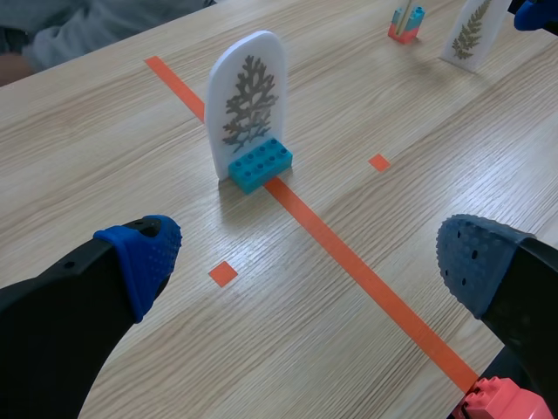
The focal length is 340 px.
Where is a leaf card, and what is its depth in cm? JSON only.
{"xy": [248, 105], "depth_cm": 31.3}
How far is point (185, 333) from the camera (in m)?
0.292
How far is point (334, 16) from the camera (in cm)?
55.0
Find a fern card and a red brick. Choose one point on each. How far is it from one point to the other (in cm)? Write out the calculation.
Fern card: pixel (472, 30), depth: about 45.1 cm
Red brick: pixel (501, 403), depth: about 25.3 cm
Gap across the image: about 39.7 cm
Depth gap = 45.1 - 25.3 = 19.8 cm
Straight-line distance = sqrt(gap across the image^2 + depth gap^2) = sqrt(39.7^2 + 19.8^2) = 44.4 cm
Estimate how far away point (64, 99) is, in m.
0.435
